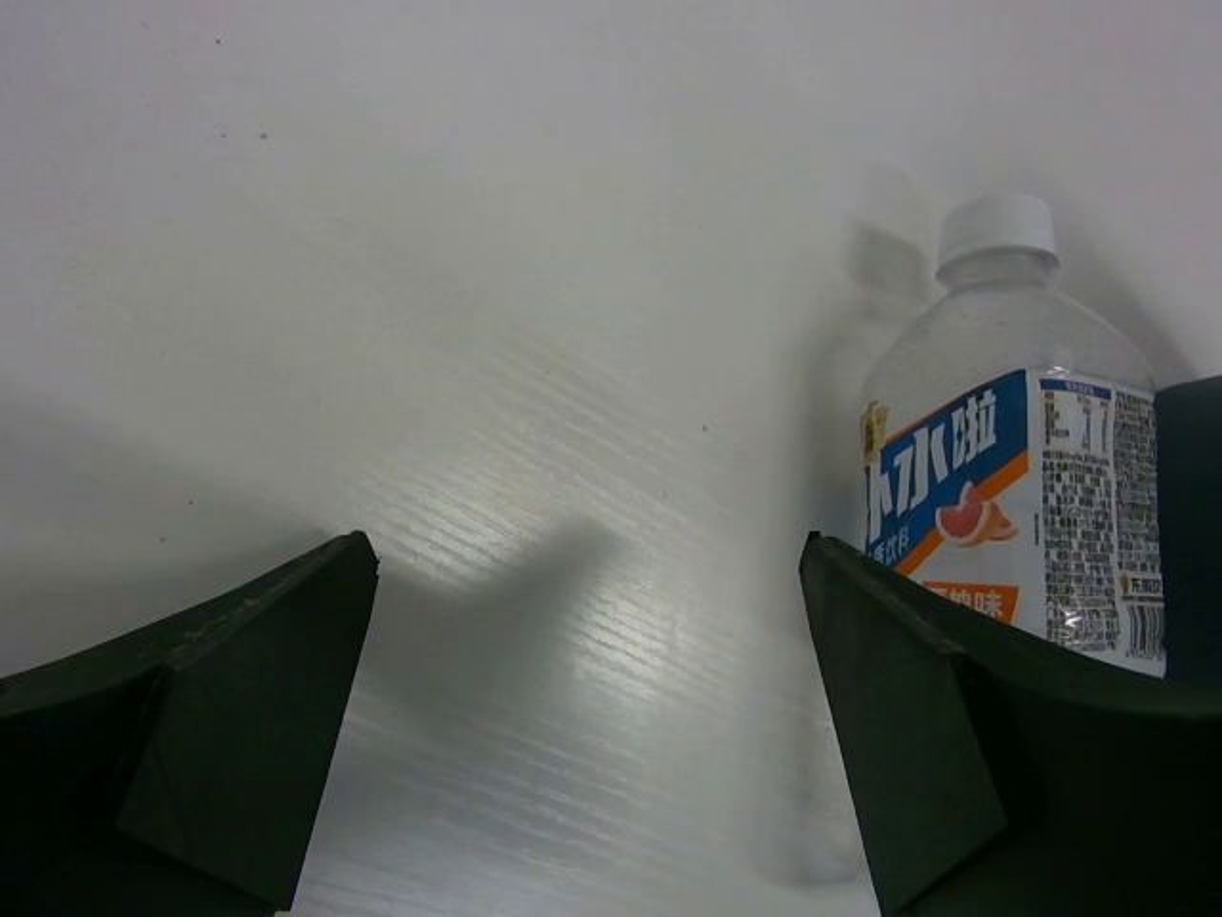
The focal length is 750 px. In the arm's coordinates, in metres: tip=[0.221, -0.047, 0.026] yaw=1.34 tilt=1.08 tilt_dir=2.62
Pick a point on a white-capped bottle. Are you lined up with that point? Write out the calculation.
White-capped bottle: pixel (1007, 419)
Where the gripper would land, going straight down: (528, 554)
Gap right in the picture ≈ 0.099 m
Gap up in the picture ≈ 0.030 m
Picture right, in the arm's axes = (cos(yaw), sin(yaw)) = (cos(1.34), sin(1.34)) = (0.229, 0.973)
Picture up, in the arm's axes = (-sin(yaw), cos(yaw)) = (-0.973, 0.229)
Move = gap right × picture right + gap up × picture up = 0.099 × (0.229, 0.973) + 0.030 × (-0.973, 0.229) = (-0.007, 0.103) m
Target = tip + move = (0.221, -0.047) + (-0.007, 0.103) = (0.214, 0.056) m
Distance to move = √((-0.007)² + 0.103²) = 0.103 m
Lined up (within 0.02 m)? 0.103 ≥ 0.02, so no
